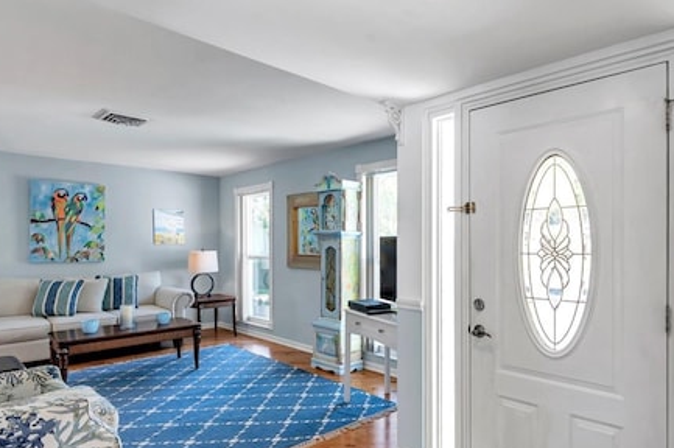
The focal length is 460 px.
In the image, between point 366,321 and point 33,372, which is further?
point 366,321

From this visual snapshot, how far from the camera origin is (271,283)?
600cm

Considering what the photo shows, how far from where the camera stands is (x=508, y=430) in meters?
2.09

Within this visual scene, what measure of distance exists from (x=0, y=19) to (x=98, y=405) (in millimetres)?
1844

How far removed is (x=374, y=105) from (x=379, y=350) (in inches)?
97.0

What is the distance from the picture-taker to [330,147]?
5.01 metres

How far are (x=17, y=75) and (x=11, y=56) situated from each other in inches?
13.1

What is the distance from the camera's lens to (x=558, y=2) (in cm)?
147

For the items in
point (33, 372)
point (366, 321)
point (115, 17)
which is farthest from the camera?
point (366, 321)

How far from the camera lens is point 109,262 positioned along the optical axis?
623cm

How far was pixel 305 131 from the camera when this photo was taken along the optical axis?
14.3ft

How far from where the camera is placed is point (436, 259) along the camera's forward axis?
2483 millimetres

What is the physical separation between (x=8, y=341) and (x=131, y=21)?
3949 mm

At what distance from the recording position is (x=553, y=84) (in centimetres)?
195

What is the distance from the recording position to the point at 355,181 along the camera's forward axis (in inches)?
187

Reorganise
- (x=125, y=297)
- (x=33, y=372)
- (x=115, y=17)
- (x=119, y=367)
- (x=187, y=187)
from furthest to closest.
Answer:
(x=187, y=187), (x=125, y=297), (x=119, y=367), (x=33, y=372), (x=115, y=17)

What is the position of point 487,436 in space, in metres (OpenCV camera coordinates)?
(0.76, 1.07, 2.18)

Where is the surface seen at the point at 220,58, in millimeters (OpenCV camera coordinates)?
(-631, -923, 2713)

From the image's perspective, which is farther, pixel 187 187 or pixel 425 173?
pixel 187 187

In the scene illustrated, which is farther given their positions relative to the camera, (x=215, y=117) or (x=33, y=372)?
(x=215, y=117)

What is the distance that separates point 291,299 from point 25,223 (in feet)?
10.2

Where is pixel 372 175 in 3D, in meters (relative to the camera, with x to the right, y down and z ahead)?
(0.39, -0.49, 4.66)

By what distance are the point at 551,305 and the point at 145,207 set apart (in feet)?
19.1
